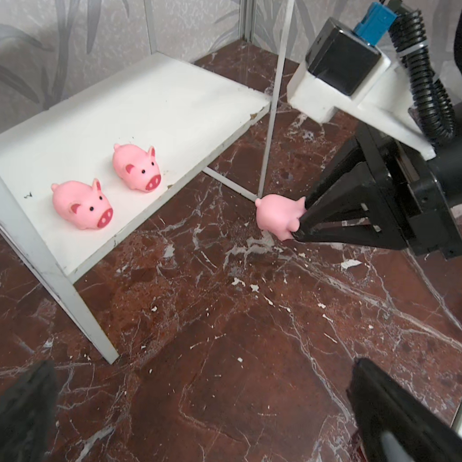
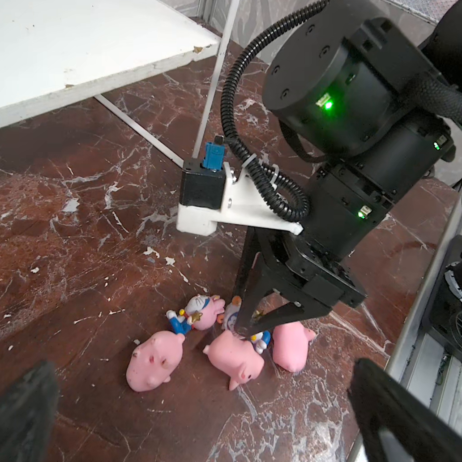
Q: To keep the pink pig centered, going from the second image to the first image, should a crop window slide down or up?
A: up
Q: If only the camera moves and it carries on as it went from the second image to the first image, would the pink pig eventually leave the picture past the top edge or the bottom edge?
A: the top edge
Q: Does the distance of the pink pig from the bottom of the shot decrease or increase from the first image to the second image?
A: decrease
